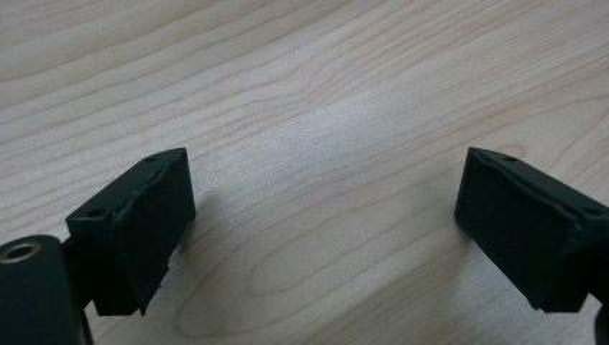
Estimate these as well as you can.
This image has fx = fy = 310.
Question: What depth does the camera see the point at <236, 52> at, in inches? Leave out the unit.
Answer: 5.0

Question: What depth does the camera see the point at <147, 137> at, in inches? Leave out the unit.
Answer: 4.4

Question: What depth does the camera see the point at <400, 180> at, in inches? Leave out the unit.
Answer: 4.2

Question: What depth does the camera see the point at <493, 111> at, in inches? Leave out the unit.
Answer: 4.6

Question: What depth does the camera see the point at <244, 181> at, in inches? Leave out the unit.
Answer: 4.1

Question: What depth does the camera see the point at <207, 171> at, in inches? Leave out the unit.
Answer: 4.2

